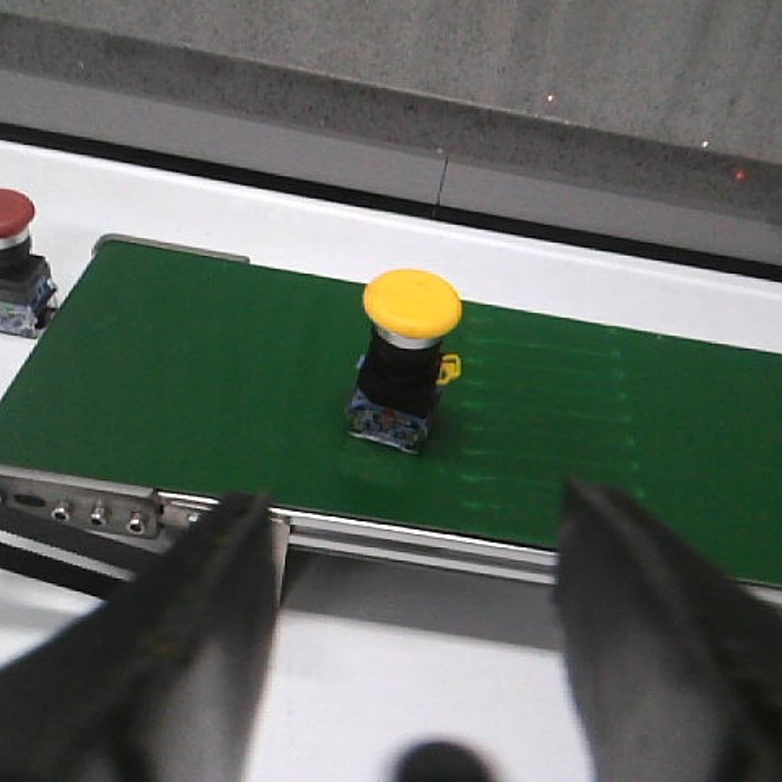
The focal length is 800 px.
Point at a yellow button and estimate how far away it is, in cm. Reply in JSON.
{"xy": [416, 305], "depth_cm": 30.5}
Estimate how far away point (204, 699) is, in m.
0.082
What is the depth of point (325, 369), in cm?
37.6
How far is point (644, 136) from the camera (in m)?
0.547
